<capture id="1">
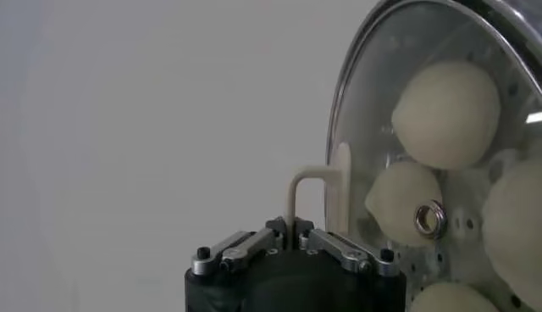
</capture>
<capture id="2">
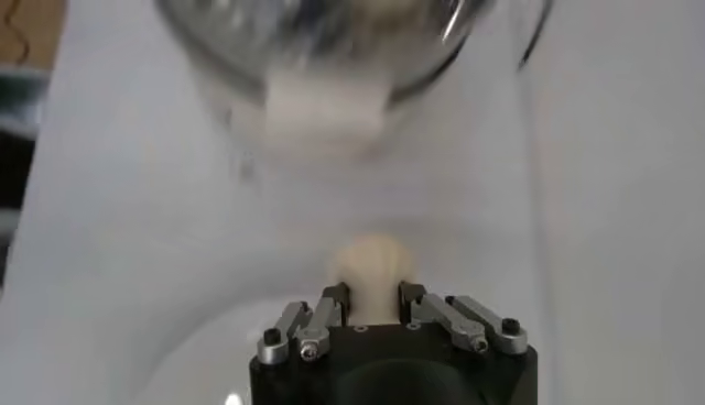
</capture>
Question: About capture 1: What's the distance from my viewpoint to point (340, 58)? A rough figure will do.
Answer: 19 inches.

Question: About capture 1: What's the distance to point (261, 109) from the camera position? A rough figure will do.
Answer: 19 inches.

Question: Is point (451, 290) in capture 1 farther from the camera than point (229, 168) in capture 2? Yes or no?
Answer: No.

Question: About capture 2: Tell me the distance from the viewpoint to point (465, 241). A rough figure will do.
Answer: 19 inches.

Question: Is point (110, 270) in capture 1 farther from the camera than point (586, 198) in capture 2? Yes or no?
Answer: No.

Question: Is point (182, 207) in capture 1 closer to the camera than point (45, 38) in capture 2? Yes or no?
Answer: Yes.

